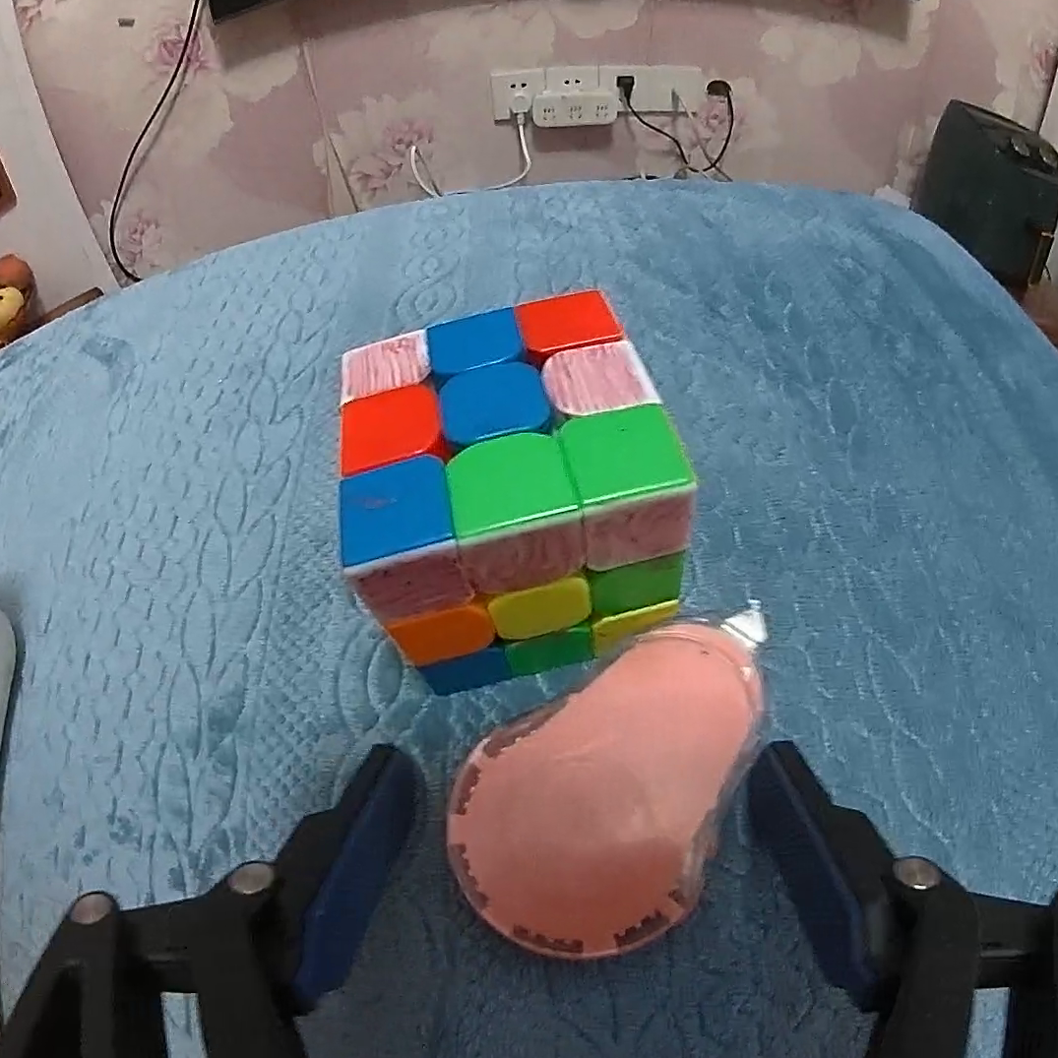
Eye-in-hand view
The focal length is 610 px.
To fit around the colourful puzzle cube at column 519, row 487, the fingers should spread 5.4 cm.
